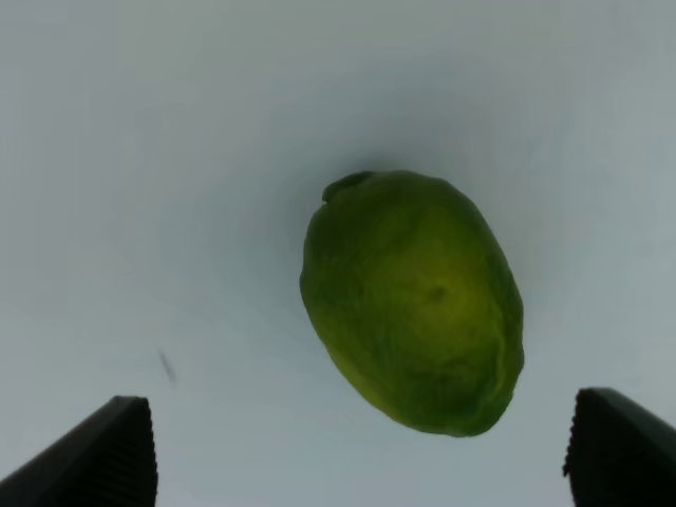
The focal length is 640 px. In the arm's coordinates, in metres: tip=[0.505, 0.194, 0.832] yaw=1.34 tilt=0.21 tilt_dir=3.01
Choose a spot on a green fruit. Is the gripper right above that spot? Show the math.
Green fruit: pixel (409, 290)
Going straight down, the gripper lands at: (359, 336)
Error right in the picture ~ 0.014 m
Error up in the picture ~ 0.012 m
Picture right, in the arm's axes = (cos(yaw), sin(yaw)) = (cos(1.34), sin(1.34)) = (0.229, 0.973)
Picture up, in the arm's axes = (-sin(yaw), cos(yaw)) = (-0.973, 0.229)
Move = error right * picture right + error up * picture up = 0.014 * (0.229, 0.973) + 0.012 * (-0.973, 0.229) = (-0.008, 0.016) m
New position = tip + move = (0.505, 0.194) + (-0.008, 0.016) = (0.497, 0.210) m
Distance to move = sqrt((-0.008)**2 + 0.016**2) = 0.018 m
Lined up (within 0.02 m)? 0.018 < 0.02, so yes
